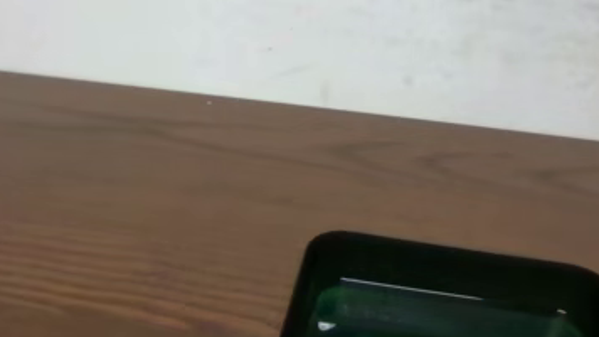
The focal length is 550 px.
Which sits closer to the camera, point (291, 154) or point (315, 224), in this frame?
Answer: point (315, 224)
Find the depth of point (212, 113). Answer in inches. A rough figure will do. Digits only.
Answer: 23
Compare the depth of point (5, 149) and point (291, 233). Which is farther?
Answer: point (5, 149)
For point (352, 88) and point (201, 174), how much farther from the camera is the first in inches? A rough figure will do. Digits only.
Answer: 5
What is the distance between point (315, 224) and point (352, 88), measured point to point in inches? A rough figure will do. Digits only.
Answer: 9
